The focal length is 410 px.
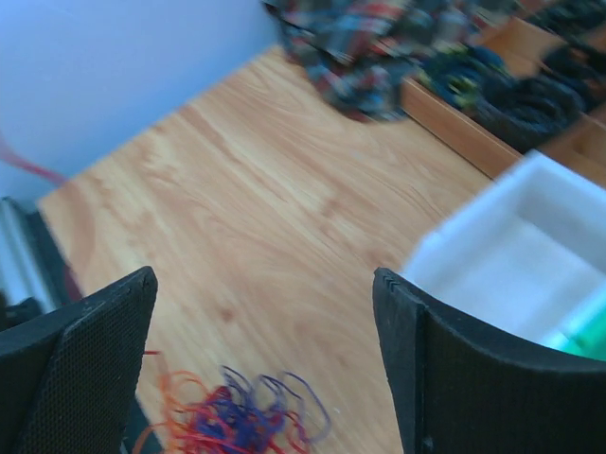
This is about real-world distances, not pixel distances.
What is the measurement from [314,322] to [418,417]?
30.4 centimetres

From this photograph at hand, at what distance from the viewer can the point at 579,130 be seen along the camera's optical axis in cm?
42.2

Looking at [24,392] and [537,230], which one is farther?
[537,230]

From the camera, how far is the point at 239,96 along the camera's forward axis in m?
0.621

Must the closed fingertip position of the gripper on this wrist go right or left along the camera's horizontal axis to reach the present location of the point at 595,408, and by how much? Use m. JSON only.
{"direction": "right", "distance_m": 0.049}

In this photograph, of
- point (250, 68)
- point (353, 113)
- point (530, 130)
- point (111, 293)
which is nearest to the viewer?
point (111, 293)

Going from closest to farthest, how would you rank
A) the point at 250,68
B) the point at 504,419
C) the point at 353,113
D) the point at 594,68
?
the point at 504,419, the point at 594,68, the point at 353,113, the point at 250,68

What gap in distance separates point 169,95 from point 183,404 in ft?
1.607

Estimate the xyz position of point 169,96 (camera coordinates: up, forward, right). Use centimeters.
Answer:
(21.8, 66.0, -22.1)

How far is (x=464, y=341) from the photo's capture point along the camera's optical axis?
0.266 ft

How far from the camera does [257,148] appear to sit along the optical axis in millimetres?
551

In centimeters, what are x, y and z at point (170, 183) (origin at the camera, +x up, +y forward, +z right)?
(6.0, 54.1, -17.9)

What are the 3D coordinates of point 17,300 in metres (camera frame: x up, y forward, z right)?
(-0.089, 0.474, -0.348)

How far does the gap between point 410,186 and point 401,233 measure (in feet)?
0.210

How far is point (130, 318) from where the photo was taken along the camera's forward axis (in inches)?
4.68

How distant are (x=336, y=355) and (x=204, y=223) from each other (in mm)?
226

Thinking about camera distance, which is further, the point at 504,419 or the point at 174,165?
the point at 174,165

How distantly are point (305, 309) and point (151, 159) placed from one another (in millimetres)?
328

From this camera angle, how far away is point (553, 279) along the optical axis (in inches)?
15.19

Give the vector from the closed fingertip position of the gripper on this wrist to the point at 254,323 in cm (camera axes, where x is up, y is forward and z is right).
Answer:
(-7.9, 26.2, -3.6)

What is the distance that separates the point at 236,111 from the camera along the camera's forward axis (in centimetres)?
60.2

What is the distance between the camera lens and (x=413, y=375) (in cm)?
10.5

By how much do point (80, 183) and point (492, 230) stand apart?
1.771ft

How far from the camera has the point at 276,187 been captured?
0.506 m

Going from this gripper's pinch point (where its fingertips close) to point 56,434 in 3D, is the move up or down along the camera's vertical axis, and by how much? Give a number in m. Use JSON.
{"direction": "down", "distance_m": 0.024}

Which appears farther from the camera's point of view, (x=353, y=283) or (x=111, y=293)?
(x=353, y=283)

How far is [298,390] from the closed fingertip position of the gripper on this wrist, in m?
0.255
